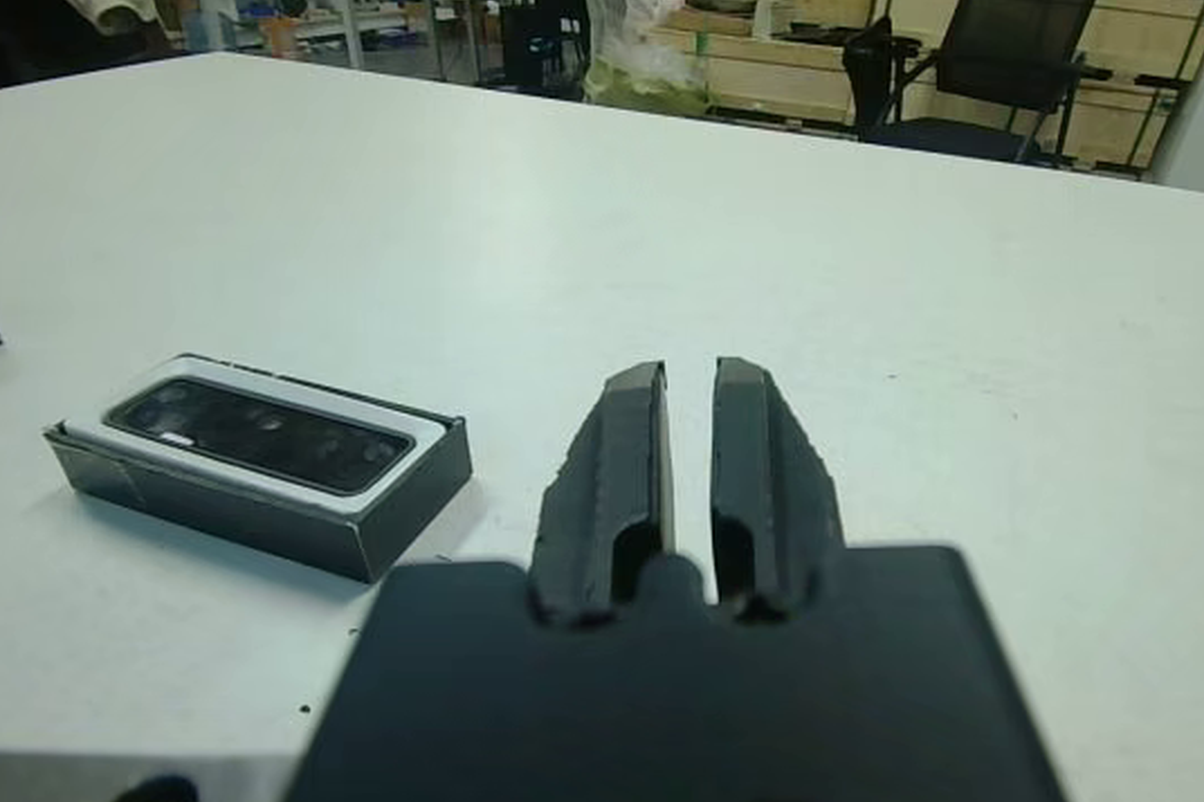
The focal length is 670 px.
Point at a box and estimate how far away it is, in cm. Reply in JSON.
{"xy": [281, 508], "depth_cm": 16.9}
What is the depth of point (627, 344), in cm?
28.8
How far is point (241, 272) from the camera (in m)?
0.32
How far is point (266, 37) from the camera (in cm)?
345.4
